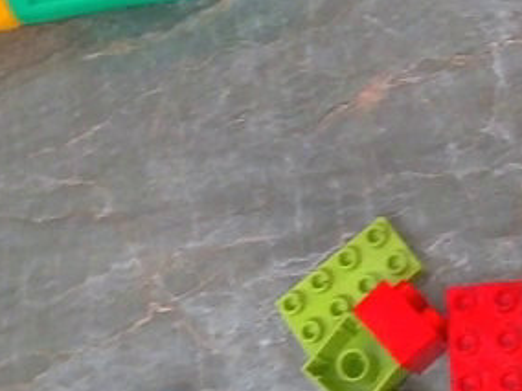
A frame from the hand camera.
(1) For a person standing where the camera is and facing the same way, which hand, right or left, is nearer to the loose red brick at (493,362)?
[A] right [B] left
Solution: A
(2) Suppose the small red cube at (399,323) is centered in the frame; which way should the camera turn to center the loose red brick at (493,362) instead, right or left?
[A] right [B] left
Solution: A
